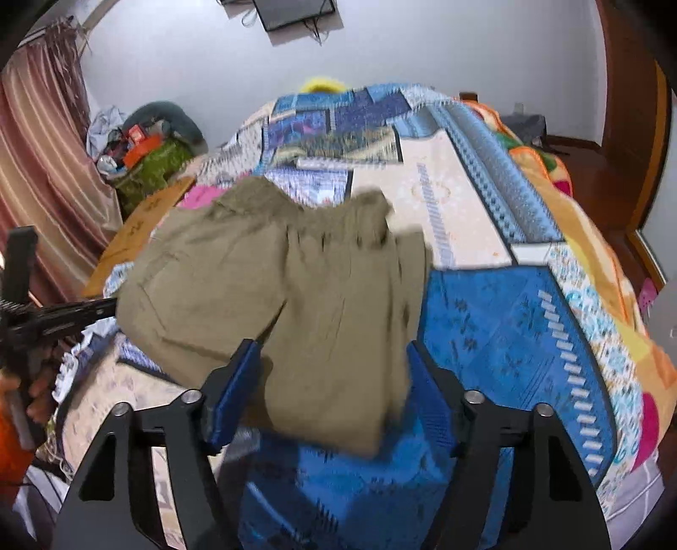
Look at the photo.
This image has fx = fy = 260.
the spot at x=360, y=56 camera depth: 41.2 inches
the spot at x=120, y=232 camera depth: 28.7 inches
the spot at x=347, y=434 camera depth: 3.8 inches
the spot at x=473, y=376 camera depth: 5.6 inches
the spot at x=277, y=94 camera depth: 49.6 inches
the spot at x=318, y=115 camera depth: 24.6 inches
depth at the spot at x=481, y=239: 9.1 inches
